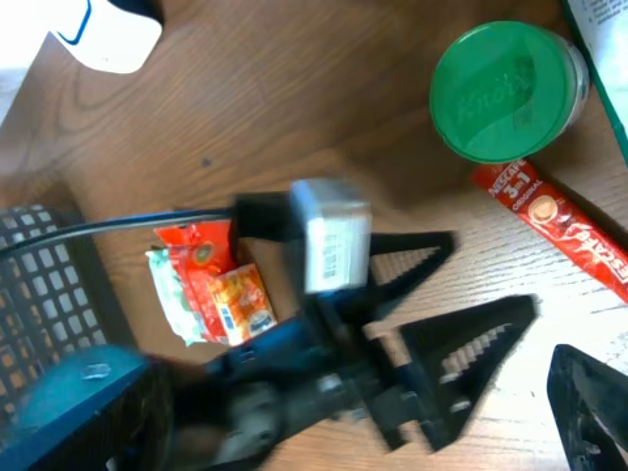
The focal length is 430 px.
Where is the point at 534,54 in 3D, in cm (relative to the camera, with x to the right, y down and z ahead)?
(9.8, -8.0, 17.9)

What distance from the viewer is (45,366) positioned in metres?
0.626

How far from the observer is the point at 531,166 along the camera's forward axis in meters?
0.269

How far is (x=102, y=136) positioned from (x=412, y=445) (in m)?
0.549

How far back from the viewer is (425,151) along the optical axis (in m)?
0.314

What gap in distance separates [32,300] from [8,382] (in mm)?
110

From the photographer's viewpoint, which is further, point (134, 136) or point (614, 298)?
point (134, 136)

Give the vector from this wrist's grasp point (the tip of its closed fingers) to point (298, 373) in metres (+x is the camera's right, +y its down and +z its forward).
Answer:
(-0.014, 0.034, 0.116)

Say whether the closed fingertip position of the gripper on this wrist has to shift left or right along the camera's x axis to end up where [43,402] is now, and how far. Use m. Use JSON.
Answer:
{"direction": "left", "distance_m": 0.101}

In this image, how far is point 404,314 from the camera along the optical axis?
0.371 m

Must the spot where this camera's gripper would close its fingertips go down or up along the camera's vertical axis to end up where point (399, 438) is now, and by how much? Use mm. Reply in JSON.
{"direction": "down", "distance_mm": 65}

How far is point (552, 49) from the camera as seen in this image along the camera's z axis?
0.175m

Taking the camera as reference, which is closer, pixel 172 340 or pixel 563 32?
pixel 563 32

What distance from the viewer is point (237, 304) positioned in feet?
1.476

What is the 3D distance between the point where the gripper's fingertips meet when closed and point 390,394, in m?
0.116

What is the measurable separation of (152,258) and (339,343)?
44.4 cm

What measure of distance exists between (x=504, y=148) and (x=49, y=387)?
0.213 m

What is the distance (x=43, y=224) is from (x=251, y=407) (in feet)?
1.955

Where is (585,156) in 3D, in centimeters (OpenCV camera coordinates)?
(16.9, -4.9, 24.9)

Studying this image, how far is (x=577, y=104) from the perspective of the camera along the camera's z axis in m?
0.197

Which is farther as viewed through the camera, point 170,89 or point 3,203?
point 3,203

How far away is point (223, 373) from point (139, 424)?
0.458 feet

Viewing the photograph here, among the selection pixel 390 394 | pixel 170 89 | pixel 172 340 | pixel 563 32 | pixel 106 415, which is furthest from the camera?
pixel 172 340

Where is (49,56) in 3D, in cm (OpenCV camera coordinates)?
(-37.4, -25.4, 62.9)

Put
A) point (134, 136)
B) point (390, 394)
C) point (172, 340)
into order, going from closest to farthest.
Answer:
point (390, 394), point (134, 136), point (172, 340)

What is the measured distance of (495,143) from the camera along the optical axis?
20.0cm

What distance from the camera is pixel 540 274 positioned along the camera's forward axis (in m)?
0.287
